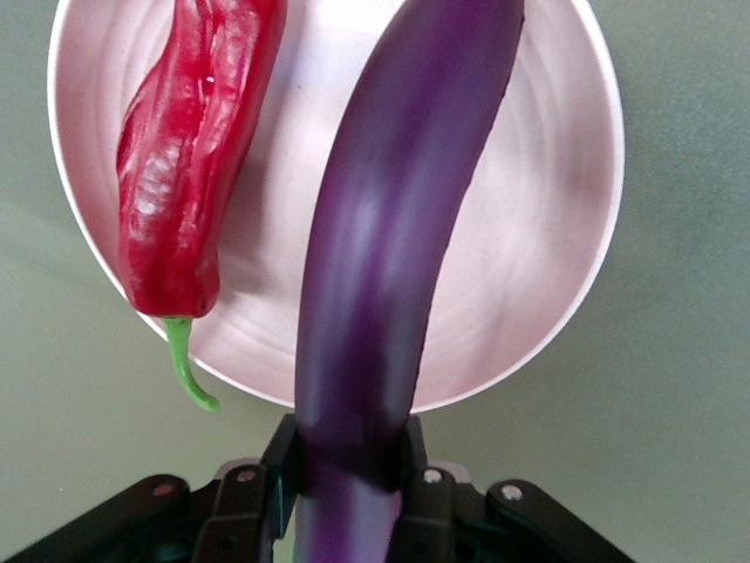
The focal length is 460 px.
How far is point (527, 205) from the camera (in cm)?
16.5
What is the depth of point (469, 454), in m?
0.25
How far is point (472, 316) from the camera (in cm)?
18.9
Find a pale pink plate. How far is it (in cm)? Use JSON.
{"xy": [550, 235], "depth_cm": 16.4}
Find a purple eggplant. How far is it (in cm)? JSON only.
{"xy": [387, 246], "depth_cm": 10.7}
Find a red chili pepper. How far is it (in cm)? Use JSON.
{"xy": [189, 164], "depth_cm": 15.1}
